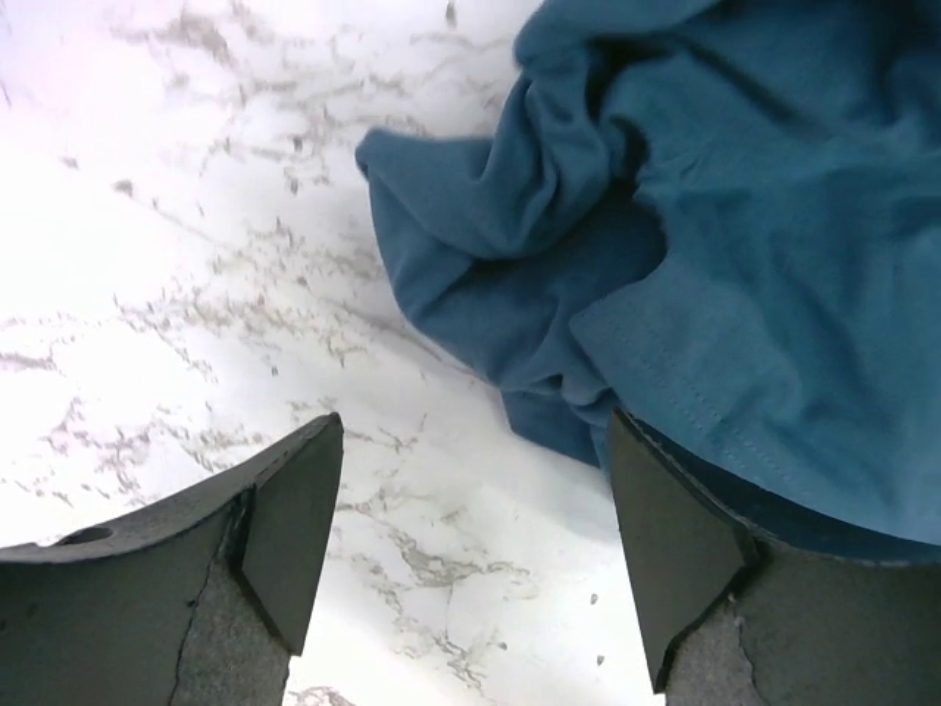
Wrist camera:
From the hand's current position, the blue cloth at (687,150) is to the right.
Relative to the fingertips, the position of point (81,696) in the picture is lower.
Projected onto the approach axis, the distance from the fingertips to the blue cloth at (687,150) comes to 6 centimetres.
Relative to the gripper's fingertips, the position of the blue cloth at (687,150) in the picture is higher.
